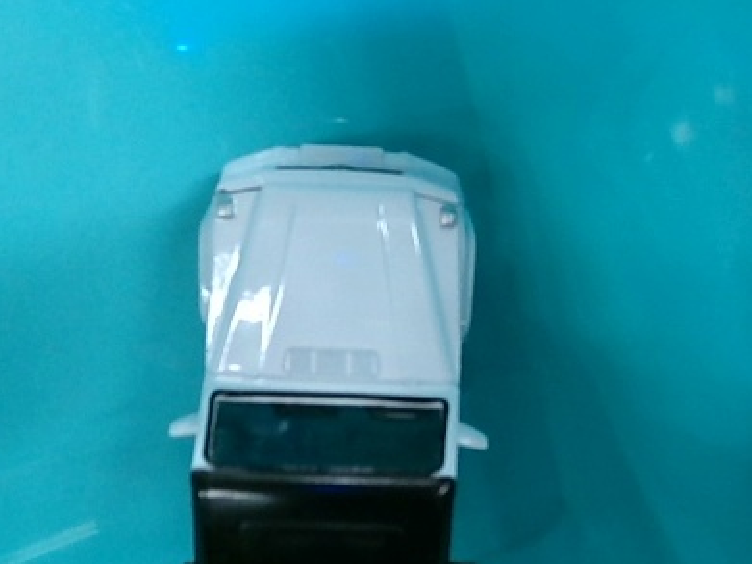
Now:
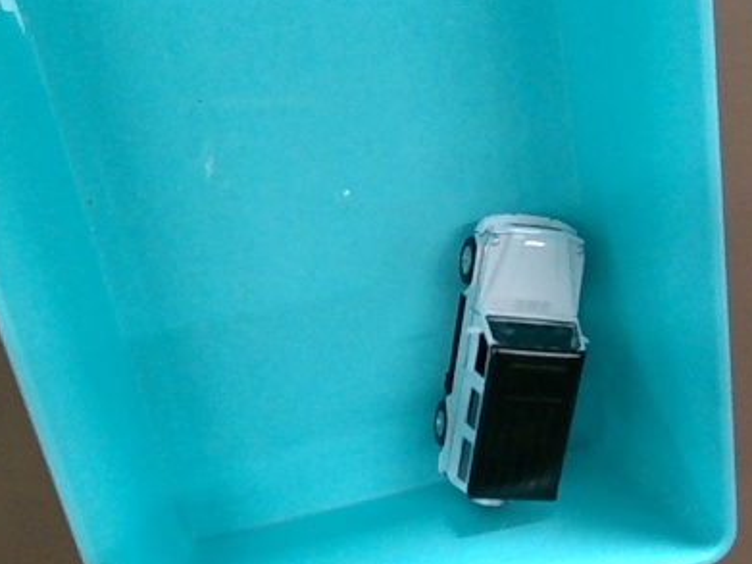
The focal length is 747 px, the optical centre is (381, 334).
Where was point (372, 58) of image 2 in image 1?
out of view
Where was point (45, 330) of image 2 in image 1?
out of view
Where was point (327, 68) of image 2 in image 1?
out of view
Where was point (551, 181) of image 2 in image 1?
[387, 53]
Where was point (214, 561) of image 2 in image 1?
out of view
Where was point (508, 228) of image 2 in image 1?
[269, 177]
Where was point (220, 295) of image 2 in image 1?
out of view
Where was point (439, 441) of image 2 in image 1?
out of view
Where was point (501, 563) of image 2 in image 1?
out of view
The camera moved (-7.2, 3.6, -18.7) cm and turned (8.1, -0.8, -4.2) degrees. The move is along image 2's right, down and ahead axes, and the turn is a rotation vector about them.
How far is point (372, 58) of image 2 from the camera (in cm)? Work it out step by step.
In image 1: out of view, so can't triangulate
Depth ≈ 31.6 cm
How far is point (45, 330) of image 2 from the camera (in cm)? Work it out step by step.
In image 1: out of view, so can't triangulate
Depth ≈ 25.6 cm
